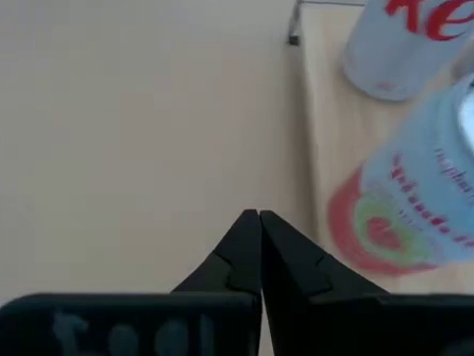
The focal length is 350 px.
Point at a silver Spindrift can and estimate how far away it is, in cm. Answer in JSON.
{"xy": [450, 200], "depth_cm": 12.8}
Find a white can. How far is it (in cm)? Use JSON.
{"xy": [426, 10], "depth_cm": 18.4}
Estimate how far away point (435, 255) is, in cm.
15.5
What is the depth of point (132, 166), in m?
0.264
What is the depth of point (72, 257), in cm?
23.0
